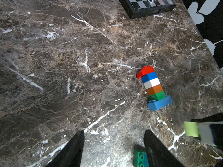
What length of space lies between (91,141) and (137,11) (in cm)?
42.8

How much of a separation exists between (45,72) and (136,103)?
24.9 centimetres

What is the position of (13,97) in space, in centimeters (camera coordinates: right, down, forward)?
(-20.3, 2.7, 19.8)

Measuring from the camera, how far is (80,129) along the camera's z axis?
0.708 feet

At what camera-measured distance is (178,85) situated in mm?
342

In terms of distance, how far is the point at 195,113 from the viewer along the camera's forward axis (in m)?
0.327

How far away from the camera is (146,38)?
14.32 inches

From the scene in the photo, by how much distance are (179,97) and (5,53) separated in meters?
0.502

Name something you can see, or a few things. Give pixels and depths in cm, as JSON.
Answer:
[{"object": "lego column", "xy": [154, 86], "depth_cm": 26.8}]

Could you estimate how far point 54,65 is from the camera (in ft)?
0.780

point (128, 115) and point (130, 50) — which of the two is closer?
point (128, 115)

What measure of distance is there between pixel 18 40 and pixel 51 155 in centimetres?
25.9

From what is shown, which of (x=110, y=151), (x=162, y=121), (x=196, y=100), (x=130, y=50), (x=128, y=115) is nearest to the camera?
(x=110, y=151)

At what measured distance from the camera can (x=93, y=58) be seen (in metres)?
0.274

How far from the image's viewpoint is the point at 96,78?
0.853ft

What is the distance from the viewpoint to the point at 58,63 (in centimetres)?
24.2

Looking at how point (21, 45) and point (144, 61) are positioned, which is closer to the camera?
point (21, 45)

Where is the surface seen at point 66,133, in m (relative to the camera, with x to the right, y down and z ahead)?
(-0.097, 0.101, 0.206)
